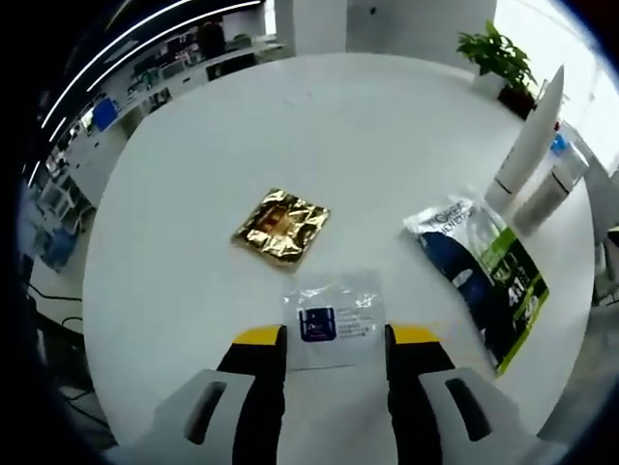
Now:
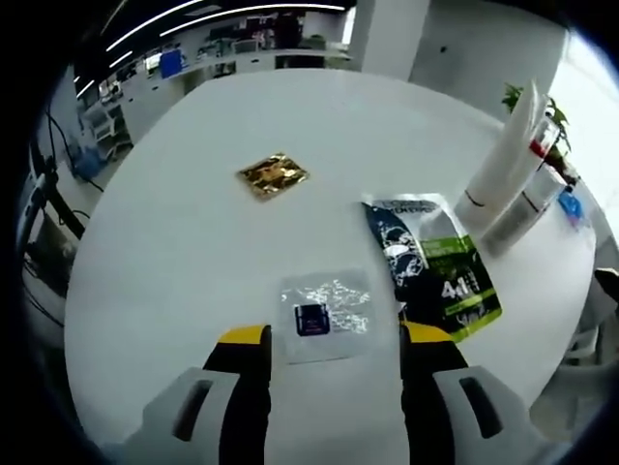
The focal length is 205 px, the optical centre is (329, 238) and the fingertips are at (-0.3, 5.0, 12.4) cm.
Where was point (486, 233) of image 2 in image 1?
[515, 216]
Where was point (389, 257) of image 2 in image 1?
[459, 285]
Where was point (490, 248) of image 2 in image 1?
[524, 231]
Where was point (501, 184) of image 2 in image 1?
[532, 169]
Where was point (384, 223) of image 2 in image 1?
[442, 249]
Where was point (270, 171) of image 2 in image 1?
[276, 223]
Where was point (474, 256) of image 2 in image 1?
[518, 247]
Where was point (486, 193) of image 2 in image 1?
[517, 180]
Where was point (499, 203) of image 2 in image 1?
[527, 185]
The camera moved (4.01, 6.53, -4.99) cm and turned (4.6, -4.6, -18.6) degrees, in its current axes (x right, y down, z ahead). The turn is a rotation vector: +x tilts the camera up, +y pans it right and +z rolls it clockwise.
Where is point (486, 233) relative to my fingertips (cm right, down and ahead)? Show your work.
Match in image 1: (515, 216)
Lens distortion: too large to triangulate
Depth ≈ 19.4 cm
Right of the camera ≈ 18.8 cm
Down from the camera ≈ -0.6 cm
From the fingertips = (right, down, depth) − fingertips = (18.8, -0.6, 19.4) − (-0.3, 5.0, 12.4) = (19.1, -5.6, 7.0) cm
Between the fingers? no
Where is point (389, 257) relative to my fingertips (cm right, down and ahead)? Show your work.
Match in image 1: (459, 285)
Lens distortion: too large to triangulate
Depth ≈ 16.5 cm
Right of the camera ≈ 5.0 cm
Down from the camera ≈ 1.5 cm
From the fingertips = (right, down, depth) − fingertips = (5.0, 1.5, 16.5) − (-0.3, 5.0, 12.4) = (5.3, -3.5, 4.1) cm
Between the fingers? no
